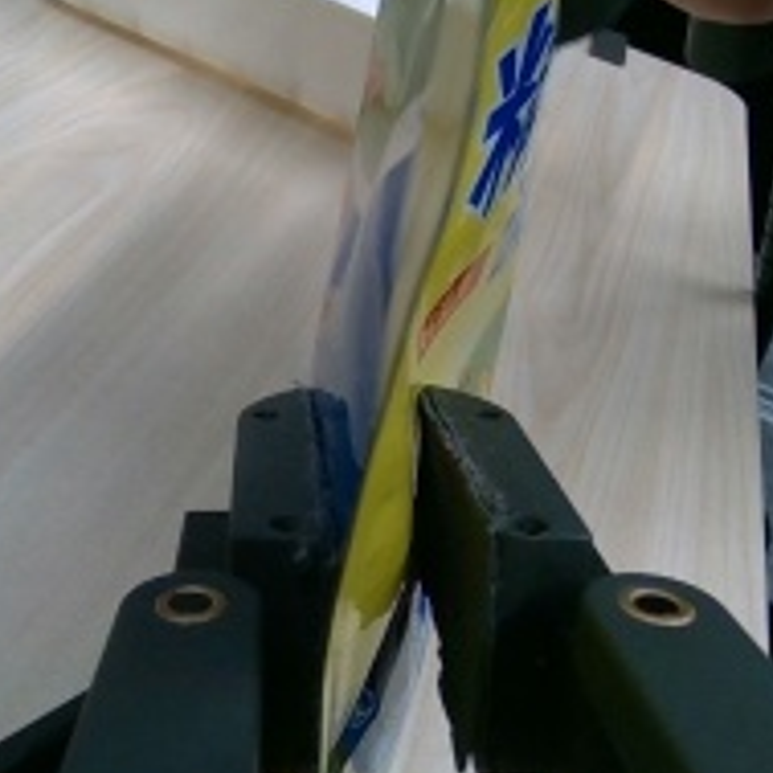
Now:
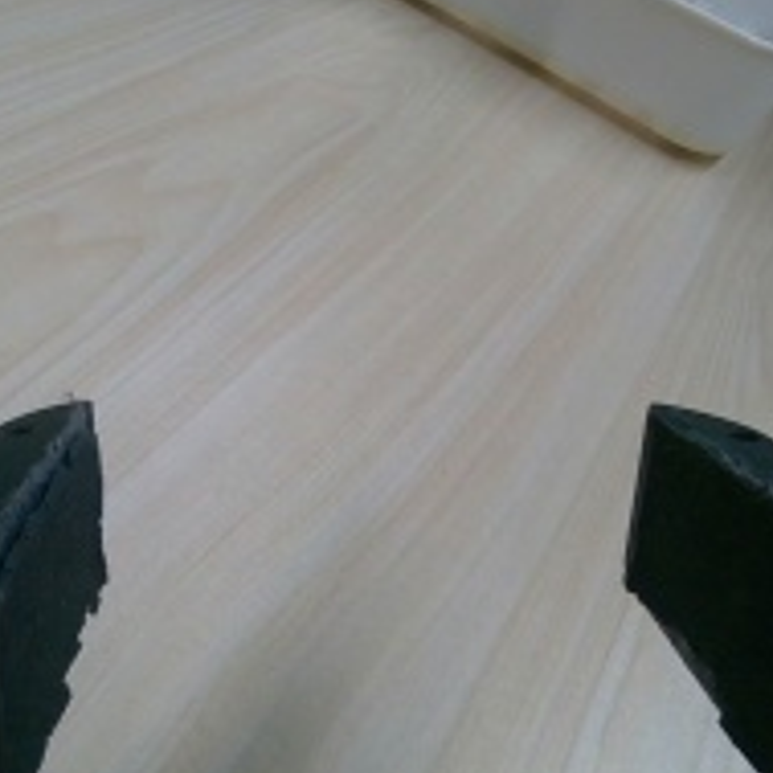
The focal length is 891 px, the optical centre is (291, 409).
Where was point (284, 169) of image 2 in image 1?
[18, 260]
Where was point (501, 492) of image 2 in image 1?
hidden
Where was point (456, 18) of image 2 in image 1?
[204, 63]
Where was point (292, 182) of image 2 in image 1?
[27, 273]
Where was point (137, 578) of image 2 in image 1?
out of view
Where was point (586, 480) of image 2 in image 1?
hidden
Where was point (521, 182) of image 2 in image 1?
[280, 233]
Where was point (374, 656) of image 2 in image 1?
out of view
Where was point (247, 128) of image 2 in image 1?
out of view
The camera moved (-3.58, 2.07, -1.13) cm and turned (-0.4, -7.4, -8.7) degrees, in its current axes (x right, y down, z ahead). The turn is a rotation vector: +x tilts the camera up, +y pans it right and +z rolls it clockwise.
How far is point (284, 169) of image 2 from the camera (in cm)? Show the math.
Same point in image 1: (18, 260)
Lens distortion: small
With the camera's turn undone = (18, 260) rotated by (0.4, 7.4, 8.7) degrees = (164, 228)
Shift in x = 164 − 284 = -120 px
Pixels from centre = 164 − 291 = -127 px
Depth = (focal length × move right − pixels from centre × move ahead) ÷ shift = (891 × (-3.58) − (-127) × (-1.13)) ÷ (-120) = (-3189.78 − 143.51) ÷ (-120) = -3333.29 ÷ (-120) = 27.8 cm
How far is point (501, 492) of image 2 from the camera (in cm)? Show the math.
Same point in image 1: hidden, so can't triangulate
Estimated depth ≈ 21.2 cm
